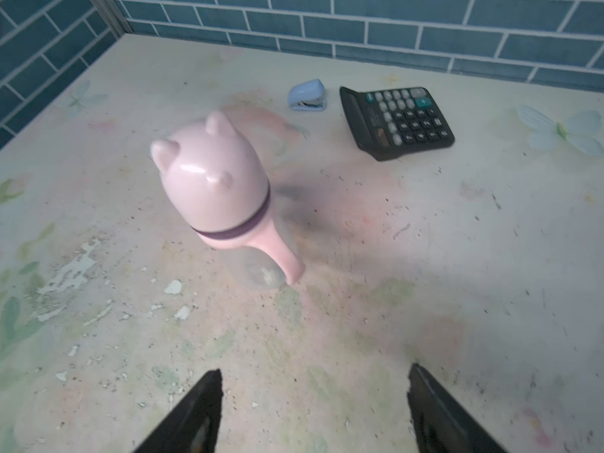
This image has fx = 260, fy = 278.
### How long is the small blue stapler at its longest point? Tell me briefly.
I'd guess 6.3 cm.

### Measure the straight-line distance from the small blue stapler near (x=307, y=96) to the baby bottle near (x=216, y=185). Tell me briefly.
roughly 31.6 cm

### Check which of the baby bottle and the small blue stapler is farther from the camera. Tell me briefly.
Looks like the small blue stapler.

